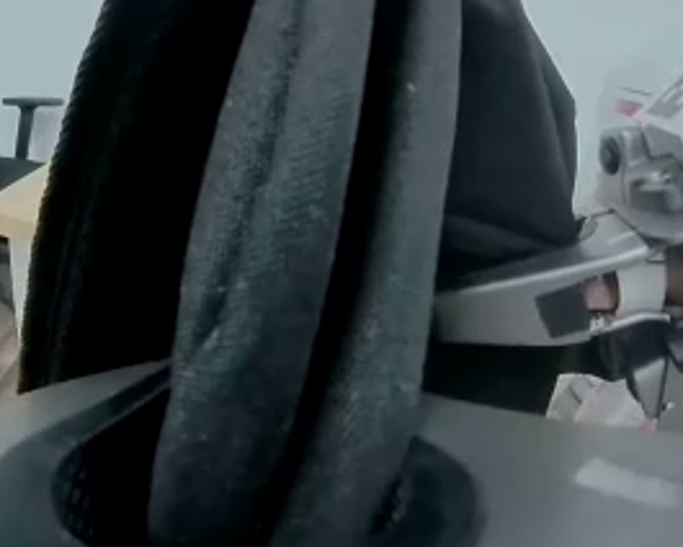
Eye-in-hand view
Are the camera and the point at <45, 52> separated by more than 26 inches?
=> Yes
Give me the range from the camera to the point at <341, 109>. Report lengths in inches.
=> 2.9 inches
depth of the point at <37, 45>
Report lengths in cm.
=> 84.9 centimeters
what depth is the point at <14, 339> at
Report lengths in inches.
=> 35.9 inches
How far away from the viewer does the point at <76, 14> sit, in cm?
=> 83.8 centimeters
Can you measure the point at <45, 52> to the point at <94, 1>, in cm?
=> 25.2 centimeters
